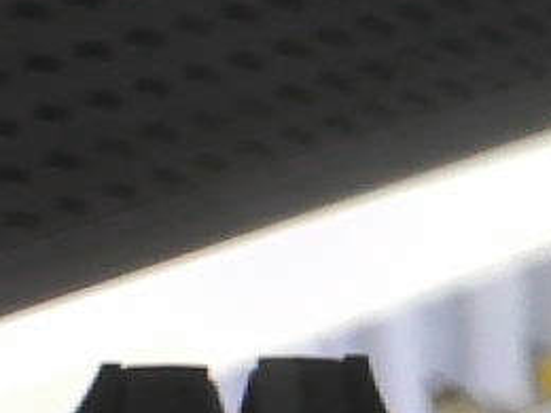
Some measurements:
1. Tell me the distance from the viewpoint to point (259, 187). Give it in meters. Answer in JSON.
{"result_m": 0.35}
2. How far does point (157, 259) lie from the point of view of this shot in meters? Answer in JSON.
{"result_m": 0.34}
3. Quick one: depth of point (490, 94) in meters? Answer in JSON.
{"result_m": 0.38}
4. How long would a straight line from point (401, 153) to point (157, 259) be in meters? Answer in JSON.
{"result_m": 0.09}
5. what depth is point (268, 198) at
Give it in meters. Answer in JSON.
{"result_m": 0.35}
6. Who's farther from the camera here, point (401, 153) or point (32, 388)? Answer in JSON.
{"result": "point (401, 153)"}
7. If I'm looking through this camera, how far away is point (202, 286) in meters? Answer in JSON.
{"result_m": 0.35}
